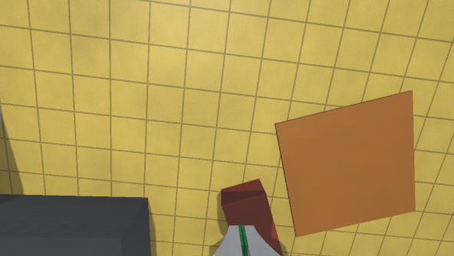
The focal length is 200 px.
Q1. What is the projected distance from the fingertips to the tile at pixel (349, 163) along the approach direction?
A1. 3.6 cm

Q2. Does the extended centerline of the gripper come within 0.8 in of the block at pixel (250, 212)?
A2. Yes

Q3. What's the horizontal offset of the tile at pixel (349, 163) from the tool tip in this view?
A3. Right 8.4 cm

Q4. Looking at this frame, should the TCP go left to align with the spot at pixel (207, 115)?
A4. Yes

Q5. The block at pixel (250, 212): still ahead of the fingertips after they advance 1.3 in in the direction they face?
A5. No

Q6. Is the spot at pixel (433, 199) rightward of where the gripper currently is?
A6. Yes

